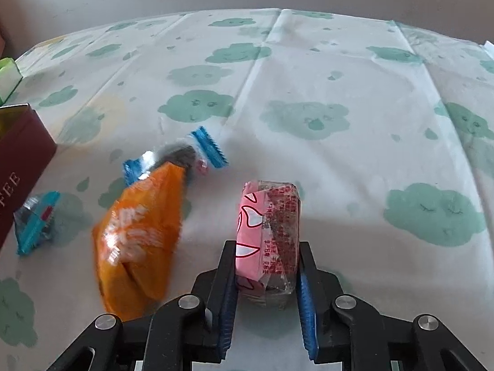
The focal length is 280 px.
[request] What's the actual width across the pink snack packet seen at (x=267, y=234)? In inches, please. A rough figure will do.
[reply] 1
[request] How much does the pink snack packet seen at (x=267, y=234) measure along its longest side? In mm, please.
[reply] 50
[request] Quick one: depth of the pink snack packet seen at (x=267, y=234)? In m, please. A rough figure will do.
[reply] 0.10
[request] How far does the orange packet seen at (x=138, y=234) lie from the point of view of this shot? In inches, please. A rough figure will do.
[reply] 4
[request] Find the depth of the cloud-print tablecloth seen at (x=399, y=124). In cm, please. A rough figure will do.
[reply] 19
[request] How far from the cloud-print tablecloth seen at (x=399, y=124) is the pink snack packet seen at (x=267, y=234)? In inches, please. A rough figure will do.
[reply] 6
